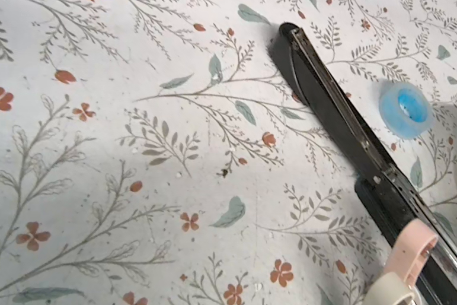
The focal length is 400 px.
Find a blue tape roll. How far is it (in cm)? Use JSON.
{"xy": [405, 108], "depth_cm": 40.3}
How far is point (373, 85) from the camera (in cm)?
40.0
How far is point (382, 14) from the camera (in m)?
0.468
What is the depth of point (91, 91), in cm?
26.1
